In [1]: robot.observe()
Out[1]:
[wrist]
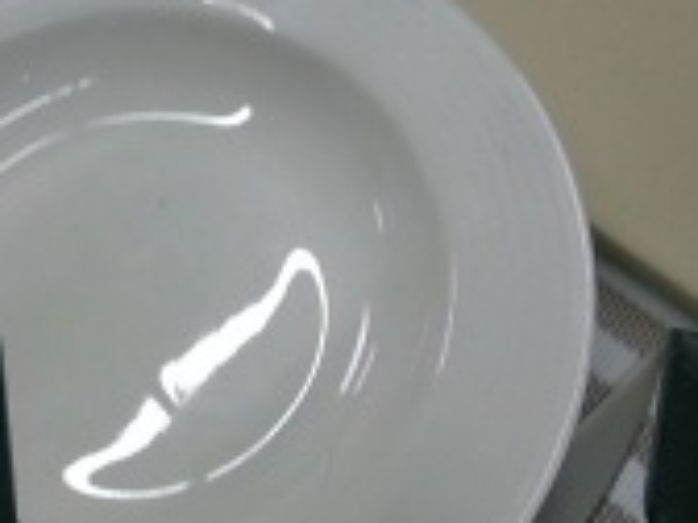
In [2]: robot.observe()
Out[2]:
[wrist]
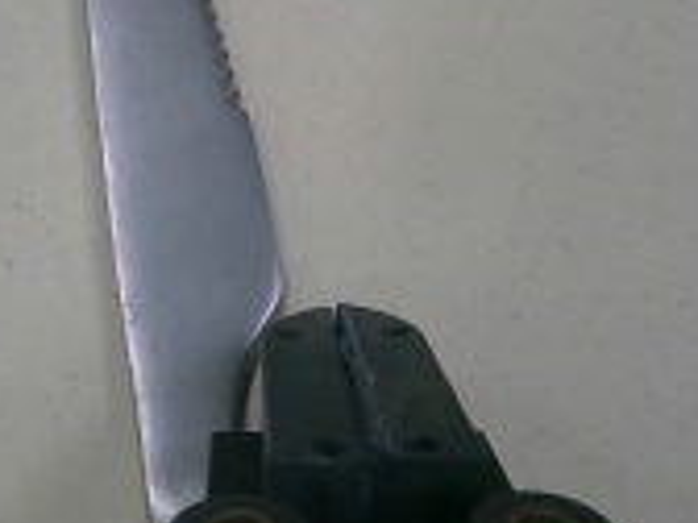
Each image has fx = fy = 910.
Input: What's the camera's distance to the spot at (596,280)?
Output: 13.4 cm
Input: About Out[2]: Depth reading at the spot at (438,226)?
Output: 13.1 cm
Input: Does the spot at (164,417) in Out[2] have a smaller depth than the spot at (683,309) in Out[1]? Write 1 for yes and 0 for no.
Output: 1
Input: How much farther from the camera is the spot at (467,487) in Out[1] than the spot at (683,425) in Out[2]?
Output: 4.9 cm
